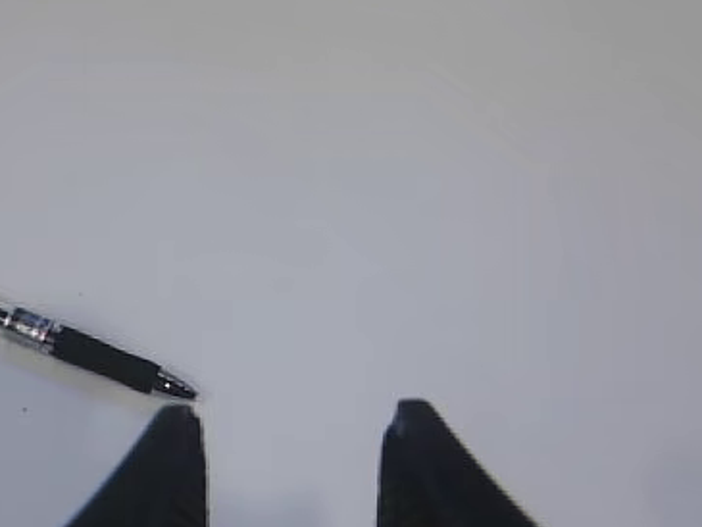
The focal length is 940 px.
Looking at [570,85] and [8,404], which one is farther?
[570,85]

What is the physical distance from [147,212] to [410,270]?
109mm

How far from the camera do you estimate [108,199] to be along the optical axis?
1.214ft

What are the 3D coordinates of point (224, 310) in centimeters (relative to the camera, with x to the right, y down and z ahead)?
(-4.9, 1.8, 36.1)

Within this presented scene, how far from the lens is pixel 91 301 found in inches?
13.80

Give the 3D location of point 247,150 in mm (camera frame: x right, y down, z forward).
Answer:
(-44, -47, 394)

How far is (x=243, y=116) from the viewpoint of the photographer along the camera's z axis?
1.316ft

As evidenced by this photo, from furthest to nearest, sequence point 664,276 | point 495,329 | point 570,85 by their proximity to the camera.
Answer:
point 570,85 > point 664,276 > point 495,329

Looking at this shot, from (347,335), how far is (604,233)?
127mm

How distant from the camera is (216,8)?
0.42 metres

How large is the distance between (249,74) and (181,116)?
0.04m

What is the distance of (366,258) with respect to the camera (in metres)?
0.38

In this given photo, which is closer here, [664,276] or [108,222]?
[108,222]

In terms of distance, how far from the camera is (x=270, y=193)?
38.8 centimetres

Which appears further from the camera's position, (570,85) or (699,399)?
(570,85)

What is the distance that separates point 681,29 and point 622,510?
0.813 ft

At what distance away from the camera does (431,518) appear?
0.09 meters

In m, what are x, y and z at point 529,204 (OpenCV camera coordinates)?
(0.077, -0.026, 0.413)

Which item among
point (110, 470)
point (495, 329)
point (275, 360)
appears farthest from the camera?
point (495, 329)

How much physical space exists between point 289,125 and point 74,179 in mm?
94

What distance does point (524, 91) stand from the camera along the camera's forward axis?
441 mm

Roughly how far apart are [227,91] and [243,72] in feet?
0.04

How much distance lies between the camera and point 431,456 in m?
0.10
